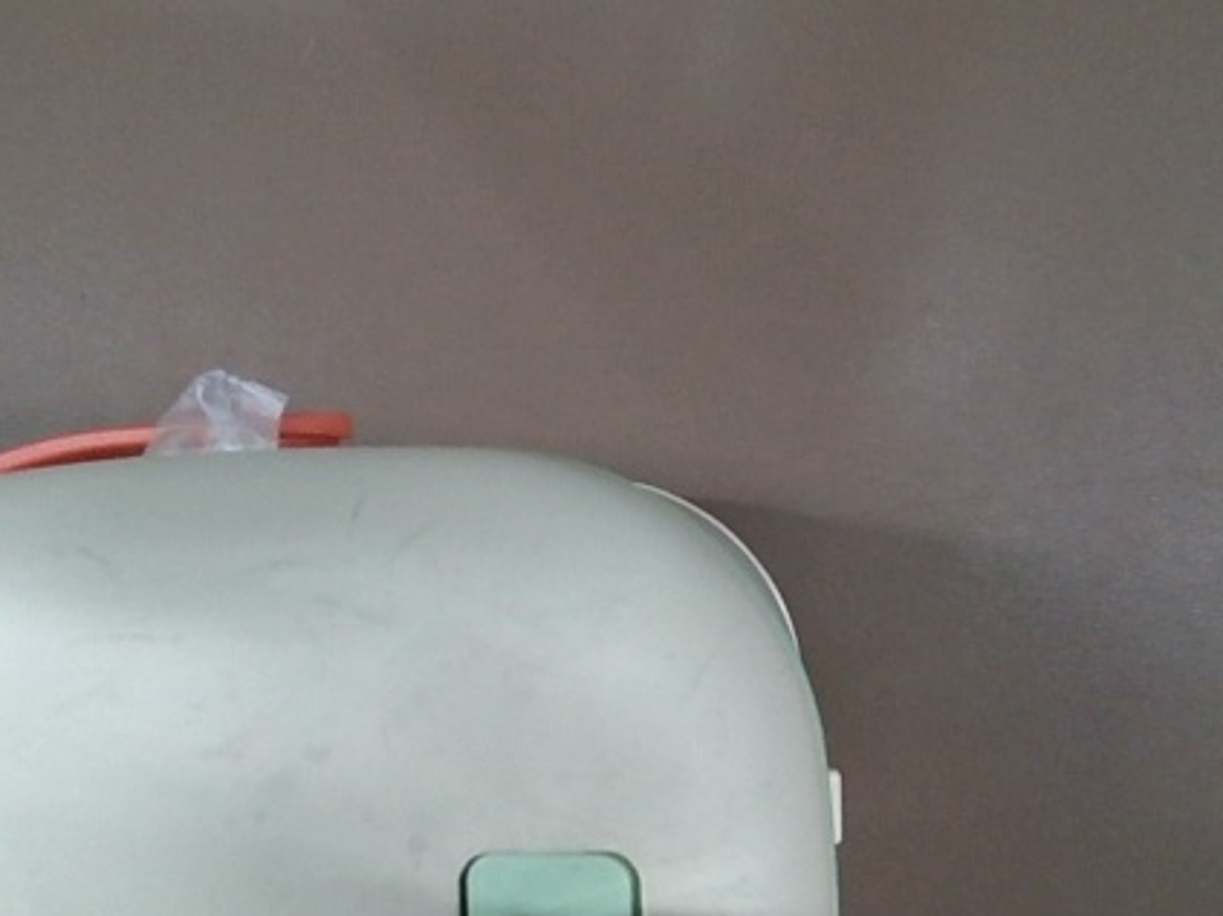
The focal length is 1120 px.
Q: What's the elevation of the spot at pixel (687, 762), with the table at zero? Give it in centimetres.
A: Roughly 17.7 cm
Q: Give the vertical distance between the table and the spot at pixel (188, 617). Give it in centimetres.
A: Roughly 18.1 cm
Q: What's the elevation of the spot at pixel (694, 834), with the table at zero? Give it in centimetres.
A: Roughly 17.8 cm
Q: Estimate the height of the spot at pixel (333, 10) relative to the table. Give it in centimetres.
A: Roughly 0.0 cm
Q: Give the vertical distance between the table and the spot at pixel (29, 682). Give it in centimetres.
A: Roughly 18.4 cm
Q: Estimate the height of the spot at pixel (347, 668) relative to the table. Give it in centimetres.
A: Roughly 18.2 cm
